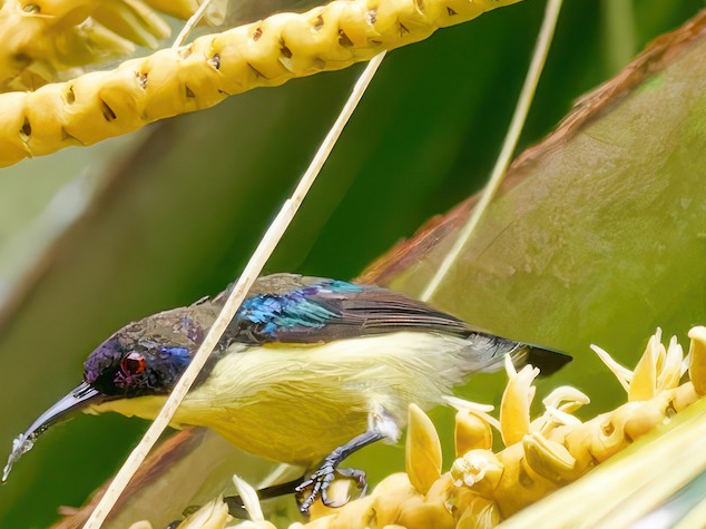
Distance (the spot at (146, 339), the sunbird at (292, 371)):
3cm
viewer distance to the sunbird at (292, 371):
32cm
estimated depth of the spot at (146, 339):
31cm
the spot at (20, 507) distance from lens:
32cm
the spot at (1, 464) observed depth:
32cm
